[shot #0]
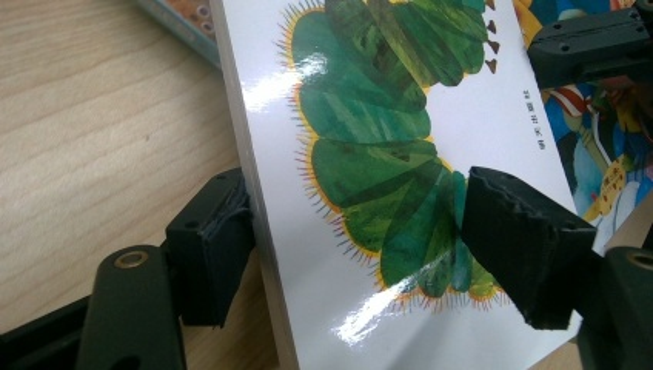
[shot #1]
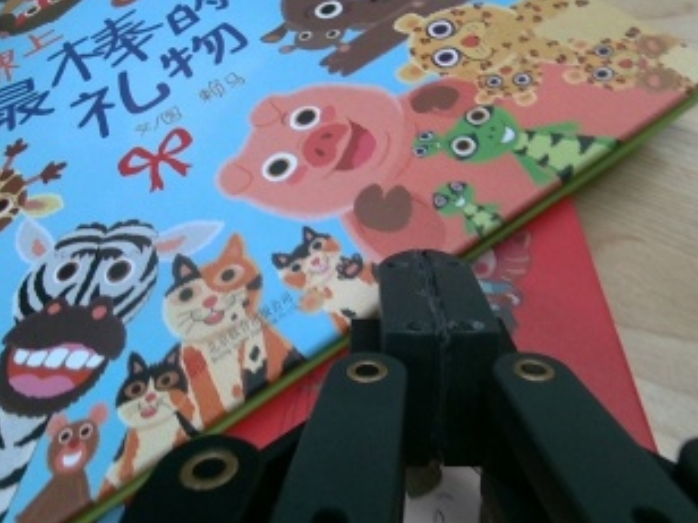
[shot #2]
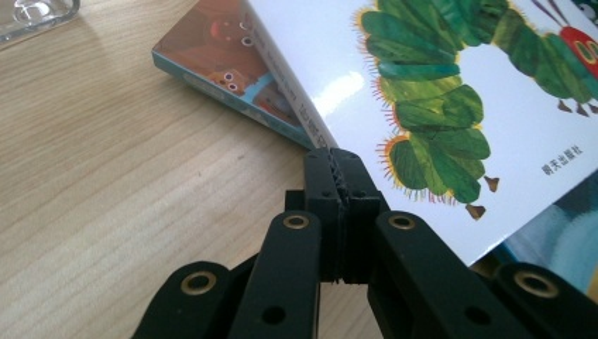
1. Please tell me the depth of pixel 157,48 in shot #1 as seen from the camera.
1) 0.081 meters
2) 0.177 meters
2
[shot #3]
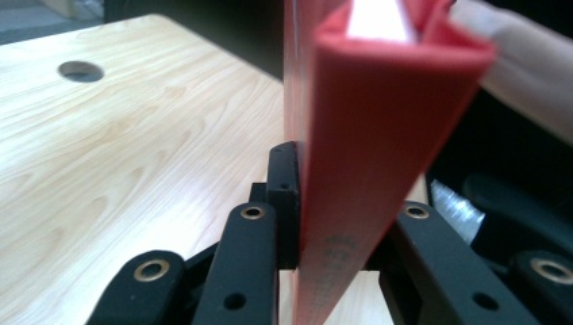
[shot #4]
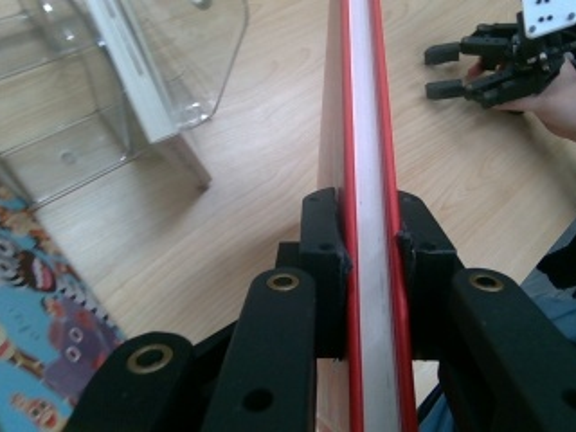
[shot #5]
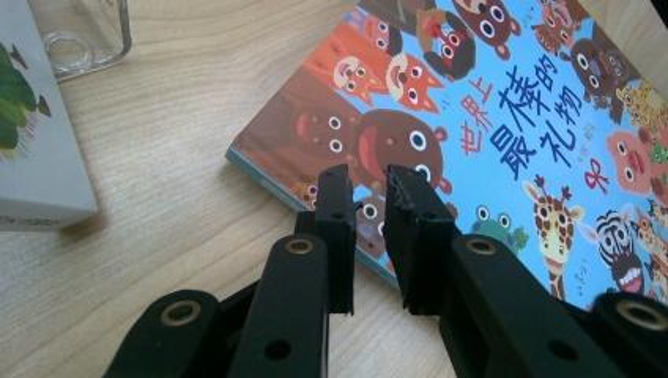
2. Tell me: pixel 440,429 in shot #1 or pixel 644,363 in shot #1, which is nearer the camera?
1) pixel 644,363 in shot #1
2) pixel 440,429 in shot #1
2
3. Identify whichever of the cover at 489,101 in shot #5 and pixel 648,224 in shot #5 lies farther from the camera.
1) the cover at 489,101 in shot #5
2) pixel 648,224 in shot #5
2
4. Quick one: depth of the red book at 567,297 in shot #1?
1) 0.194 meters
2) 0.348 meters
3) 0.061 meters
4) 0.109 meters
4
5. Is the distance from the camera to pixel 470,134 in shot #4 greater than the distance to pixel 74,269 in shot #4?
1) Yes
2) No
1
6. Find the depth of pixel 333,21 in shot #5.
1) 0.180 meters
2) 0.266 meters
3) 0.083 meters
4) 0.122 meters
1
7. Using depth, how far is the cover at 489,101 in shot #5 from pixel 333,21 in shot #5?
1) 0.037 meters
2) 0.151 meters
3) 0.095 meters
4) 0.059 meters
3
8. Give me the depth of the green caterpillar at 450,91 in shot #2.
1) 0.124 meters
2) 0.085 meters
1
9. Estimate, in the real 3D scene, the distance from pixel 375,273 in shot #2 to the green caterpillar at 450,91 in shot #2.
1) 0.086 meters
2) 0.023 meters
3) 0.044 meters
1
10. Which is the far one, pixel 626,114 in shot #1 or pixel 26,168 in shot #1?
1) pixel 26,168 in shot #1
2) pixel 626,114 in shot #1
1
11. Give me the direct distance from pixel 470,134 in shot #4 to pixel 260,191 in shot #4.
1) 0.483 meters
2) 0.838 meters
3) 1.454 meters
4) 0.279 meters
4
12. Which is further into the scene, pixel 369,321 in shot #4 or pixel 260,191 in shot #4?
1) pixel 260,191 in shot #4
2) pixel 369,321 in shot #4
1
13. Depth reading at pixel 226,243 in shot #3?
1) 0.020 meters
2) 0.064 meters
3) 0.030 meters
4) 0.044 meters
2
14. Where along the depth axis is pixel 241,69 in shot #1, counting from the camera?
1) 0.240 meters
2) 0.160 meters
2
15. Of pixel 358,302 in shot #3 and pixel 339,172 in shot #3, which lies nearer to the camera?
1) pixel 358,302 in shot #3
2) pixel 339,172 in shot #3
2
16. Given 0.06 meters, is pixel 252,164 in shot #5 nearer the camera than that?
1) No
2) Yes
1
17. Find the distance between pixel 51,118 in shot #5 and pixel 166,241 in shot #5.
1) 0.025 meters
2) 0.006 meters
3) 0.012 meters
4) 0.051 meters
4
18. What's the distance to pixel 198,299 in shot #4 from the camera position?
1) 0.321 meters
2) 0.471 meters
1
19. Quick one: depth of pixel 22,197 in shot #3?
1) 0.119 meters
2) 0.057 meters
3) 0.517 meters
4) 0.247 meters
4
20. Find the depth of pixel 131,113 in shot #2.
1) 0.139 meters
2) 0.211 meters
1
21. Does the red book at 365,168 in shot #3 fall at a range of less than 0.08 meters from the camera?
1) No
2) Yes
2
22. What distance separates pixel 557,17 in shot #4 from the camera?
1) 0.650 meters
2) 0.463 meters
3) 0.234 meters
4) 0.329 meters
4
